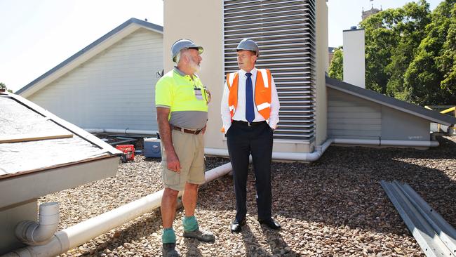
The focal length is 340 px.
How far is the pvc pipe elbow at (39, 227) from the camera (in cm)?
222.1
